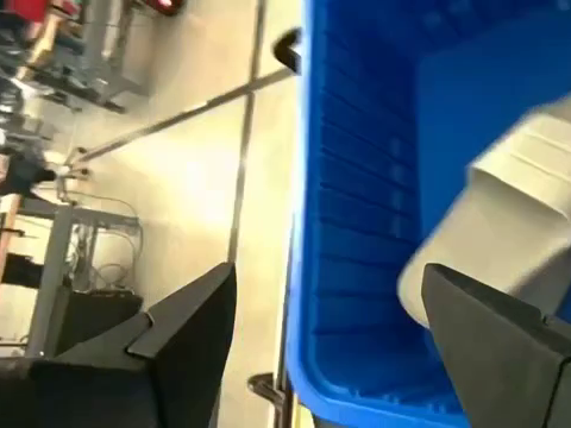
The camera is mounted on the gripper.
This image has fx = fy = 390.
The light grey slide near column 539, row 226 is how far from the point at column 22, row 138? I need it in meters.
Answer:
roughly 5.28 meters
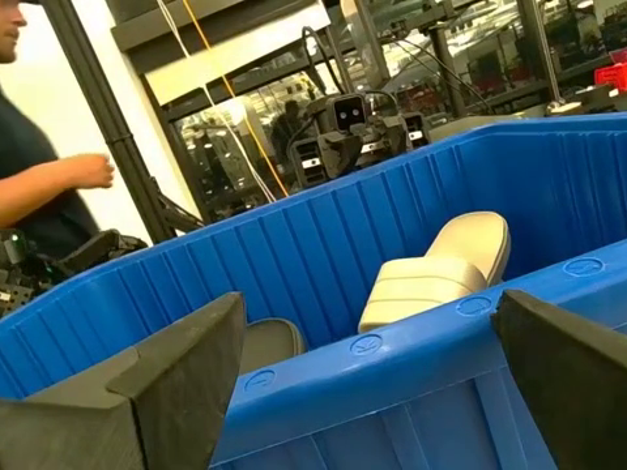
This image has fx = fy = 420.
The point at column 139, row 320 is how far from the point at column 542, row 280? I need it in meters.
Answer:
roughly 0.51 meters
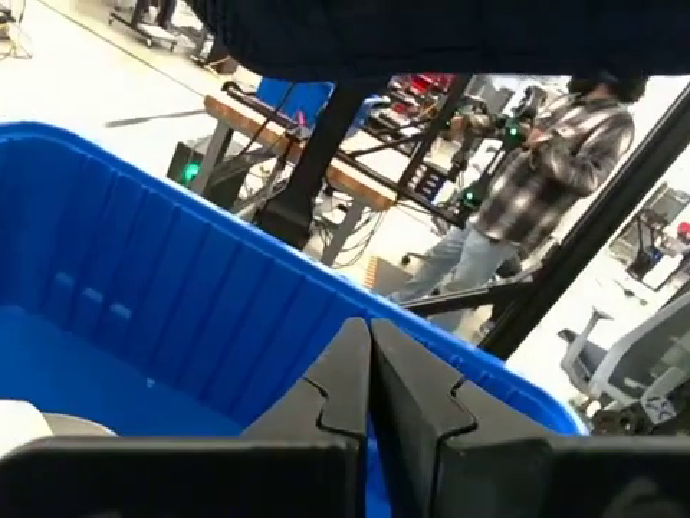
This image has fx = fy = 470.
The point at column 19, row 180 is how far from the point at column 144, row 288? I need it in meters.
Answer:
roughly 0.14 meters
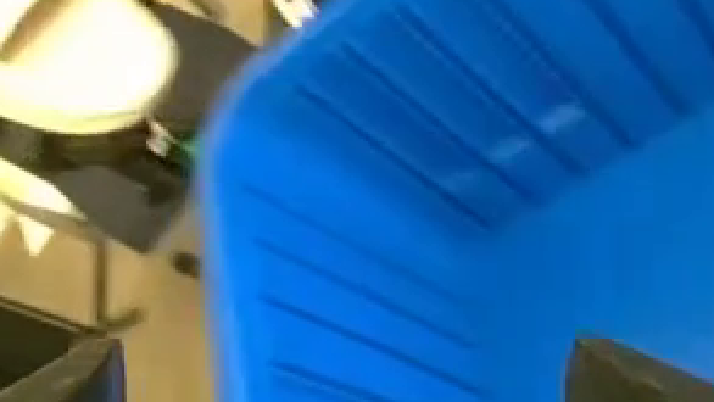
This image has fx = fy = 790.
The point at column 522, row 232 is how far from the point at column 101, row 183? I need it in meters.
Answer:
roughly 1.25 meters
